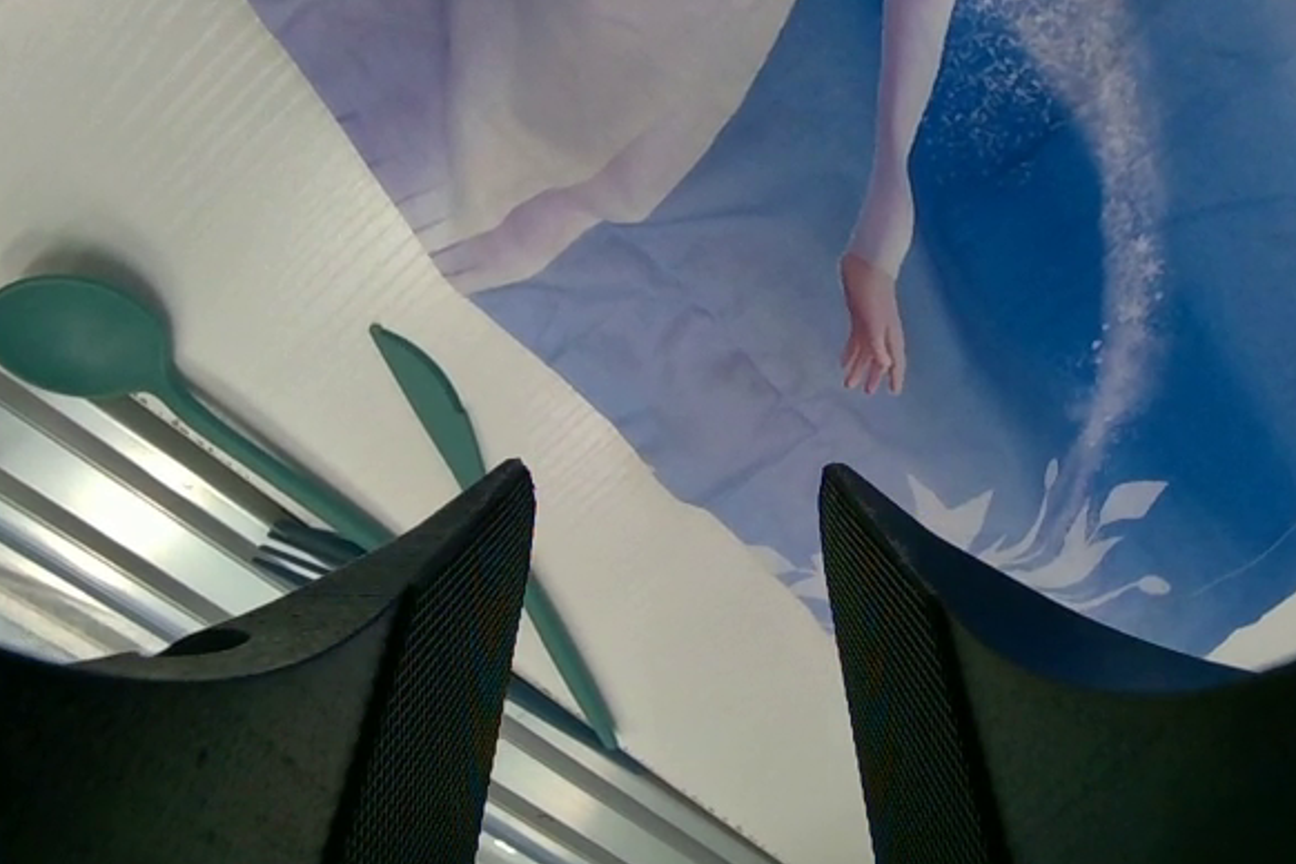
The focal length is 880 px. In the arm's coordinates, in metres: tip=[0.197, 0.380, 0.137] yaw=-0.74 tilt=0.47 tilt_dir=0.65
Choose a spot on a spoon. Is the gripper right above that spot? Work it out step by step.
Spoon: pixel (72, 335)
Spot straight below the gripper: (643, 271)
Offset right in the image ~ -0.160 m
Offset up in the image ~ -0.013 m
Image right, in the arm's axes = (cos(yaw), sin(yaw)) = (cos(-0.74), sin(-0.74)) = (0.738, -0.674)
Image up, in the arm's axes = (-sin(yaw), cos(yaw)) = (0.674, 0.738)
Move = offset right * image right + offset up * image up = -0.160 * (0.738, -0.674) + (-0.013) * (0.674, 0.738) = (-0.127, 0.098) m
Target = tip + move = (0.197, 0.380) + (-0.127, 0.098) = (0.070, 0.478) m
Distance to move = sqrt((-0.127)**2 + 0.098**2) = 0.160 m
Lined up (within 0.02 m)? 0.160 >= 0.02, so no
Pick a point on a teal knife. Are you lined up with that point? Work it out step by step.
Teal knife: pixel (424, 384)
Spot straight below the gripper: (643, 271)
Offset right in the image ~ -0.068 m
Offset up in the image ~ -0.038 m
Image right, in the arm's axes = (cos(yaw), sin(yaw)) = (cos(-0.74), sin(-0.74)) = (0.738, -0.674)
Image up, in the arm's axes = (-sin(yaw), cos(yaw)) = (0.674, 0.738)
Move = offset right * image right + offset up * image up = -0.068 * (0.738, -0.674) + (-0.038) * (0.674, 0.738) = (-0.076, 0.018) m
Target = tip + move = (0.197, 0.380) + (-0.076, 0.018) = (0.121, 0.398) m
Distance to move = sqrt((-0.076)**2 + 0.018**2) = 0.078 m
Lined up (within 0.02 m)? 0.078 >= 0.02, so no
